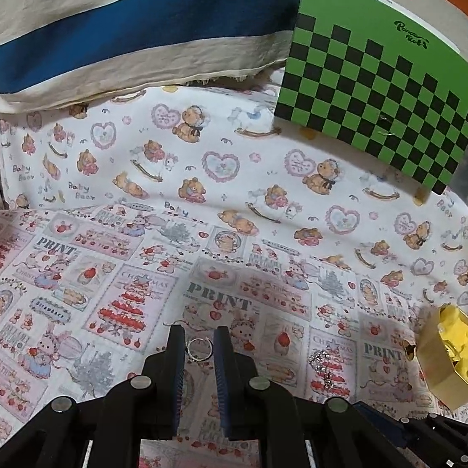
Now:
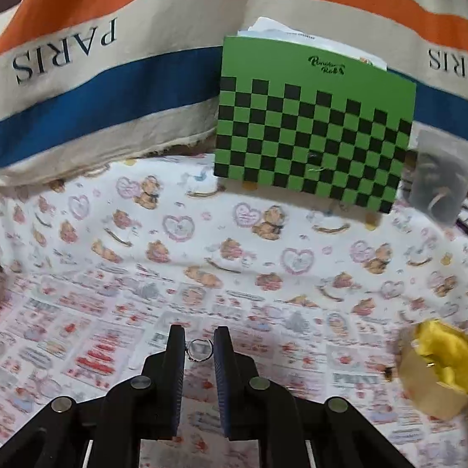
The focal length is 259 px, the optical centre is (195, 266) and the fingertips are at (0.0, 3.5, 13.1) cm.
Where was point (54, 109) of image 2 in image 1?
[85, 25]
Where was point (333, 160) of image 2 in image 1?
[402, 129]
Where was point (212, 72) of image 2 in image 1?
[285, 5]
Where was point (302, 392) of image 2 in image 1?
[337, 360]
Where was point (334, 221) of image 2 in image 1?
[385, 188]
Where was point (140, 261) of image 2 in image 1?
[170, 198]
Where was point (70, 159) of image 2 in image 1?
[97, 81]
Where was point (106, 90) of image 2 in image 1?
[152, 6]
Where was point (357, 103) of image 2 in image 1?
[434, 80]
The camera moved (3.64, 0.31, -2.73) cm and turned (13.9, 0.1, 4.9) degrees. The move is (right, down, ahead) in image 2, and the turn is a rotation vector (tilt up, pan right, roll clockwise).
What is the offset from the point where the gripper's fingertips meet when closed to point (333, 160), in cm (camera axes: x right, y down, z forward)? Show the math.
Same point in image 1: (402, 129)
Lens distortion: too large to triangulate
Depth ≈ 18.1 cm
Right of the camera ≈ 11.5 cm
Down from the camera ≈ -8.8 cm
Offset = (right, down, depth) - fingertips = (11.5, -8.8, 18.1) - (0.0, 3.5, 13.1) = (11.5, -12.3, 5.0) cm
Would the fingertips close on that exact spot? no
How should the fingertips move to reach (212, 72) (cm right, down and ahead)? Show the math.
Same point in image 1: (285, 5)
Lens distortion: too large to triangulate
Depth ≈ 21.7 cm
Right of the camera ≈ 1.8 cm
Down from the camera ≈ -20.6 cm
Offset = (right, down, depth) - fingertips = (1.8, -20.6, 21.7) - (0.0, 3.5, 13.1) = (1.8, -24.1, 8.6) cm
Would the fingertips close on that exact spot? no
